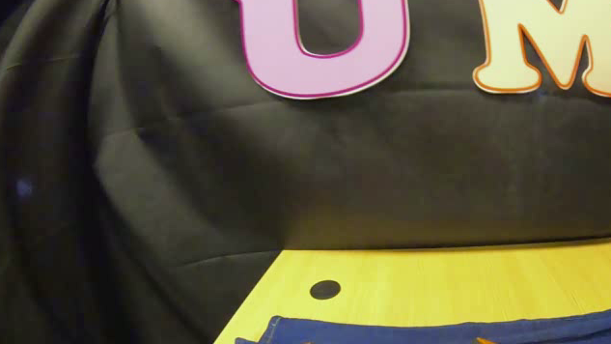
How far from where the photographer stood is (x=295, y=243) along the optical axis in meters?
0.602

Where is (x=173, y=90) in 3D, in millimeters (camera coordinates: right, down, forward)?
(-264, -183, 545)

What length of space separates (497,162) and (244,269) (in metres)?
0.572

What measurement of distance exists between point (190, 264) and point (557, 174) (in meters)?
0.807

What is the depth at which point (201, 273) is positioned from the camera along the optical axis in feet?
2.276

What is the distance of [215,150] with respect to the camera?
0.566 m

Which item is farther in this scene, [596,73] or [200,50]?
[200,50]

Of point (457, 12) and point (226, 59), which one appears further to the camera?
point (226, 59)

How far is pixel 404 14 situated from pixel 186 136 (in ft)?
1.462

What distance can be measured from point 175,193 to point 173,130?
0.152 m

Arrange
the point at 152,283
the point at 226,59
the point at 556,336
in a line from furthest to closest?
the point at 152,283
the point at 226,59
the point at 556,336

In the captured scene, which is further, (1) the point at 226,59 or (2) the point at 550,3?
(1) the point at 226,59

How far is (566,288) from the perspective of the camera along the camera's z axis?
301 mm

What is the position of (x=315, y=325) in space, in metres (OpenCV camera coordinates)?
(0.002, 0.226, 0.363)

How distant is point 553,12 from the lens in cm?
30.6

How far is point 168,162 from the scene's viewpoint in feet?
1.994

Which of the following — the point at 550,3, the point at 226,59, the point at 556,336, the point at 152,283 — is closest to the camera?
the point at 556,336

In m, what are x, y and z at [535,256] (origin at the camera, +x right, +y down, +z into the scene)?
(0.396, 0.160, 0.409)

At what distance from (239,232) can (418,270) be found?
368 mm

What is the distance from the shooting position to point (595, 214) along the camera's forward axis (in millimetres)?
390

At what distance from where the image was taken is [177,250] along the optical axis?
0.684 m

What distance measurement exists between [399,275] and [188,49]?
0.589 meters

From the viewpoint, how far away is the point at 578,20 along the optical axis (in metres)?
0.294
